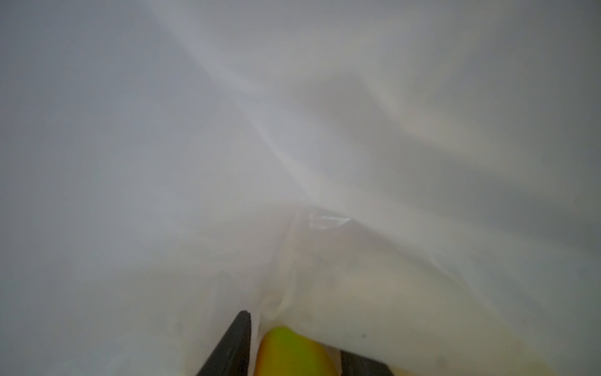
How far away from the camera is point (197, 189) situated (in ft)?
0.446

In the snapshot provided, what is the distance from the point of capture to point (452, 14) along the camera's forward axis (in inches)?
4.04

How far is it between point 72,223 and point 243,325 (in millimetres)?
180

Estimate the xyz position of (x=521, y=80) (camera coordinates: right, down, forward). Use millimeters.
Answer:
(101, -48, 93)

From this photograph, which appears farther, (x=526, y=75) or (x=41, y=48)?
(x=41, y=48)

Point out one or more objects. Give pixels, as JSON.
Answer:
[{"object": "smooth yellow-green toy fruit", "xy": [290, 354]}]

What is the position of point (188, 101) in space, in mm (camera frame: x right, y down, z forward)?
(-71, -61, 145)

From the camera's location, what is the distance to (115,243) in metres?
0.150

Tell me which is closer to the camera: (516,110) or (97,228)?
(516,110)

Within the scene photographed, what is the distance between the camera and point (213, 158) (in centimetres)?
13.5

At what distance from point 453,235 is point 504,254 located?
19 millimetres

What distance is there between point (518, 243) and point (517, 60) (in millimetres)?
75

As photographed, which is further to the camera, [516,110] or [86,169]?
[86,169]

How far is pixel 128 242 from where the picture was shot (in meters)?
0.147

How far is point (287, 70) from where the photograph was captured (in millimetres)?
127

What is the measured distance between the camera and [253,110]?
0.131 m

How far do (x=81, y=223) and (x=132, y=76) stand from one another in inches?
4.43

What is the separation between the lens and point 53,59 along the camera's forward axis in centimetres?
18.7
